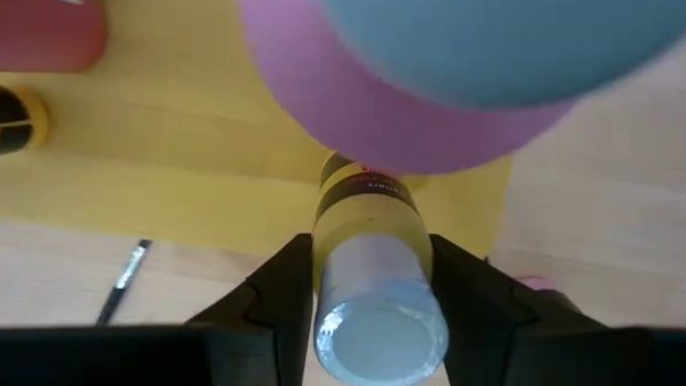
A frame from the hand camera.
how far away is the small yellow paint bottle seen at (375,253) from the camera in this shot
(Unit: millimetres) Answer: 80
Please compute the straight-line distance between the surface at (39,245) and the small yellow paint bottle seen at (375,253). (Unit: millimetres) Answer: 229
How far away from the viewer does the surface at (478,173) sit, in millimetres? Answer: 186
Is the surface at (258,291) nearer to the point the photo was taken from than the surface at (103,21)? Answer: yep
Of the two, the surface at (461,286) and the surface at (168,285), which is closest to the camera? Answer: surface at (461,286)
